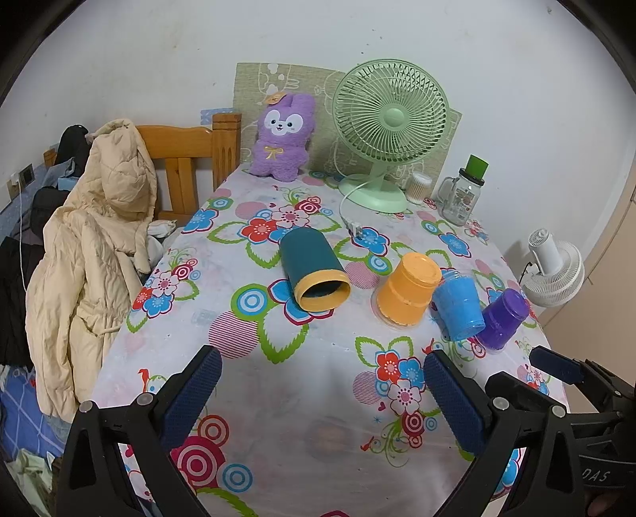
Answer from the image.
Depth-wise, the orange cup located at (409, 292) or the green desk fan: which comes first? the orange cup
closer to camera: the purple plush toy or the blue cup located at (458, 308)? the blue cup
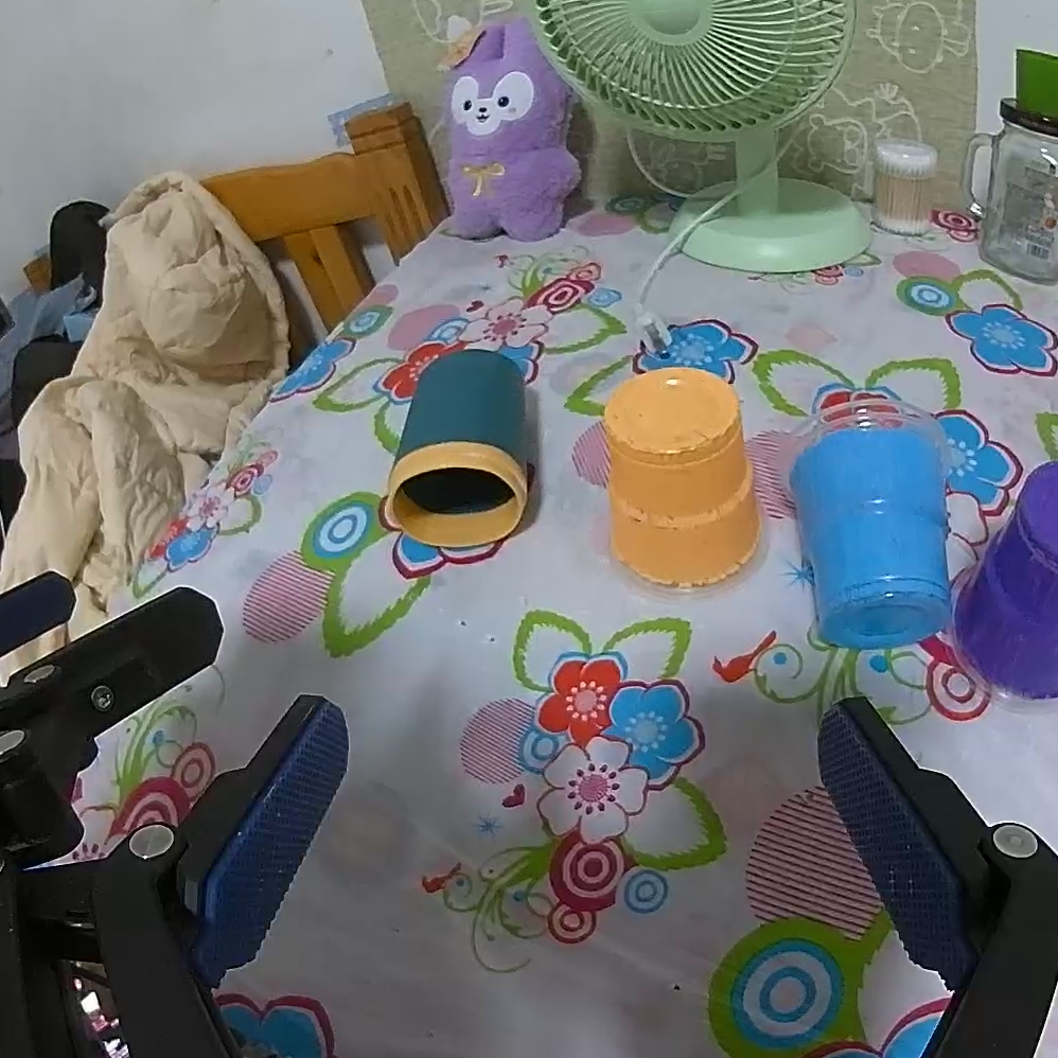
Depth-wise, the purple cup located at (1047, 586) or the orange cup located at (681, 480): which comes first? the purple cup
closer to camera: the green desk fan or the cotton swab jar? the green desk fan
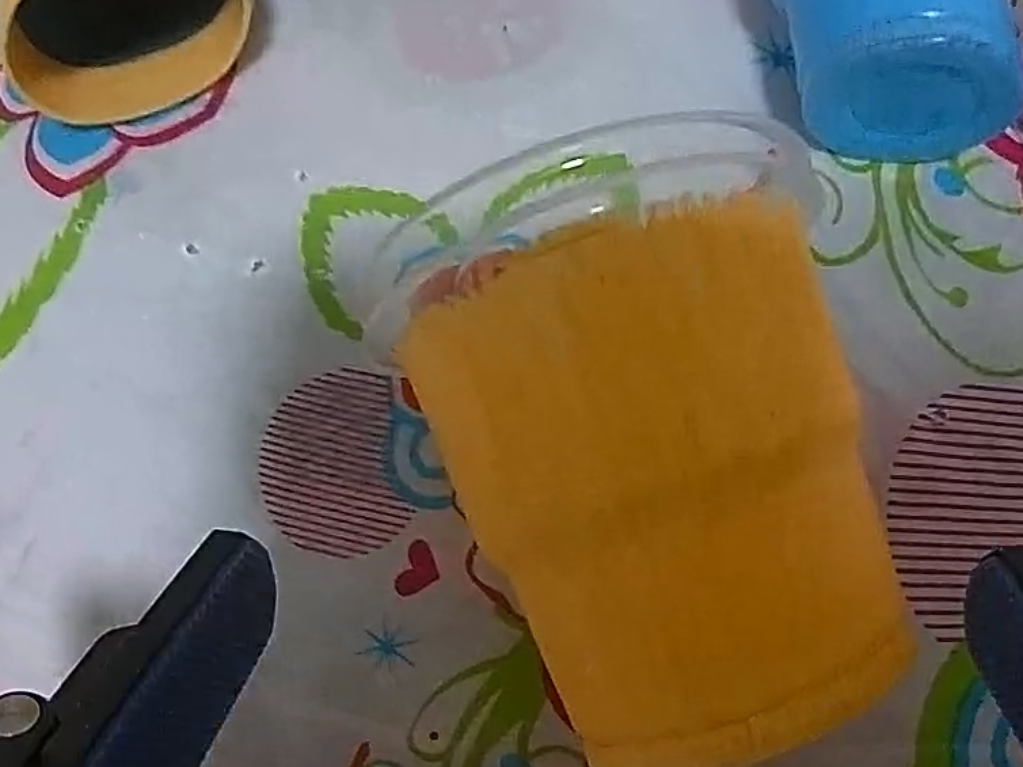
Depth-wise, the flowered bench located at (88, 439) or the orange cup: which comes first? the orange cup
